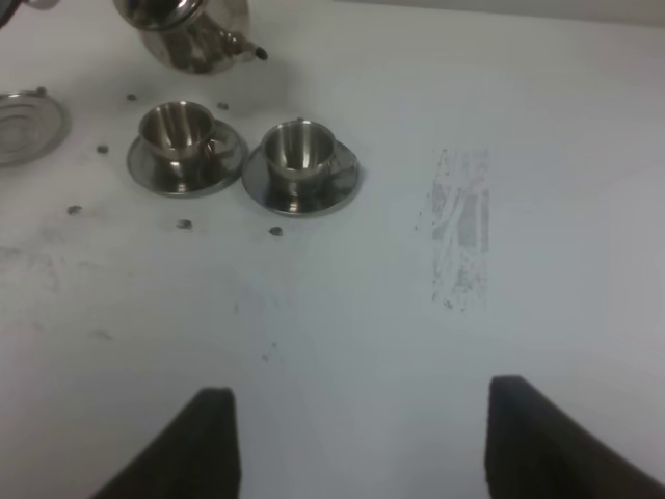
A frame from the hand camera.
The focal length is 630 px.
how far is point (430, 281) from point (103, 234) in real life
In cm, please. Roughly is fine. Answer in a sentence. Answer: As the crow flies, point (103, 234) to point (430, 281) is 24 cm.
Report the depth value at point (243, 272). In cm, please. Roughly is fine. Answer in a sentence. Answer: From the viewpoint of this photo, point (243, 272) is 45 cm away.
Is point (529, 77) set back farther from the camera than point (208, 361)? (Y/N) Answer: Y
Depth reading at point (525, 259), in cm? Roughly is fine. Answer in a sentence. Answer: The image puts point (525, 259) at a depth of 46 cm.
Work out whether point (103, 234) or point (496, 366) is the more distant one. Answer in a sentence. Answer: As for point (103, 234) and point (496, 366), the farther away is point (103, 234).
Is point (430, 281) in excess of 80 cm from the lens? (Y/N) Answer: N
